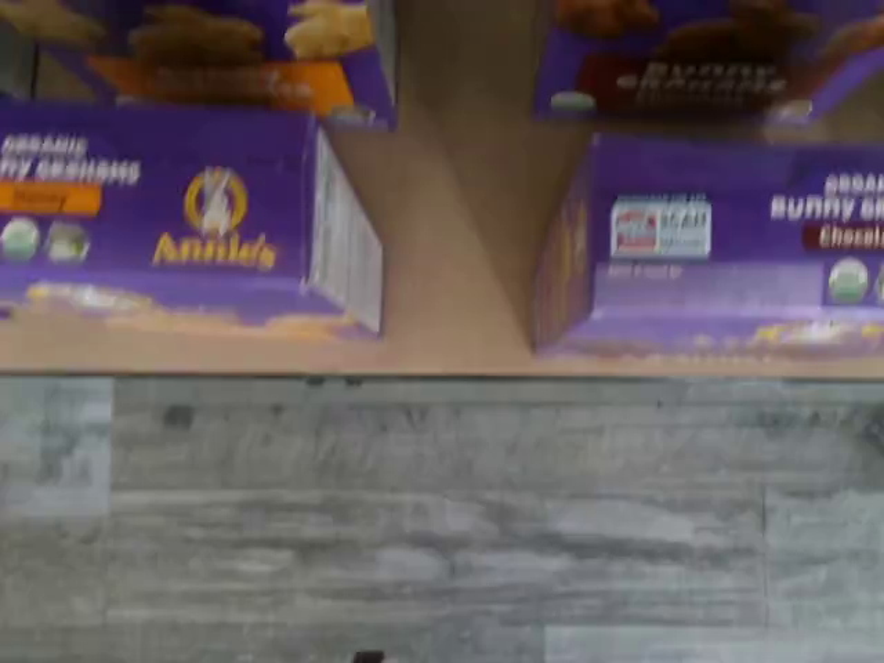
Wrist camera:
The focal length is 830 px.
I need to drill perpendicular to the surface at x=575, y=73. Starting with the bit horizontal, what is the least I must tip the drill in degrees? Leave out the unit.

0

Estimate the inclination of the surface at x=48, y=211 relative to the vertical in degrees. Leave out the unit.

89

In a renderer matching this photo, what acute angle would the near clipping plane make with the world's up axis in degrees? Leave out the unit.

86

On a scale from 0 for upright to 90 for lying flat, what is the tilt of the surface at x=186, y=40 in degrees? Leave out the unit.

3

